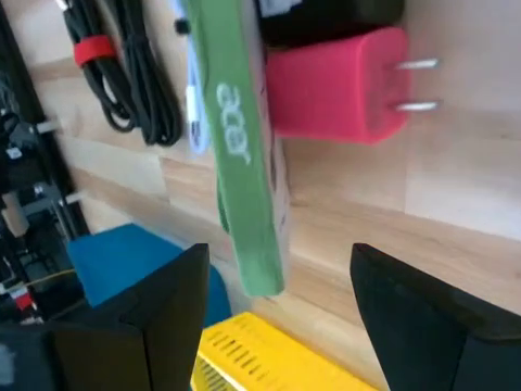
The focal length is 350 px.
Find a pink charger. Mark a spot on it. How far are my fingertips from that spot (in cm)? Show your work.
Where the fingertips would meet: pixel (283, 260), depth ≈ 11.0 cm
Pink charger: pixel (338, 84), depth ≈ 10.8 cm
Ahead = object depth - fingertip depth = 10.8 - 11.0 = -0.2 cm
Right of the fingertips ≈ 1.7 cm
Down from the fingertips ≈ -5.4 cm
Total distance = √(ahead² + right² + down²) = √((-0.2)² + 1.7² + (-5.4)²) = 5.7 cm
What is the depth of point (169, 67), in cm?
22.9
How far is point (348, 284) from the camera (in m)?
0.189
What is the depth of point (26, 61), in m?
0.457
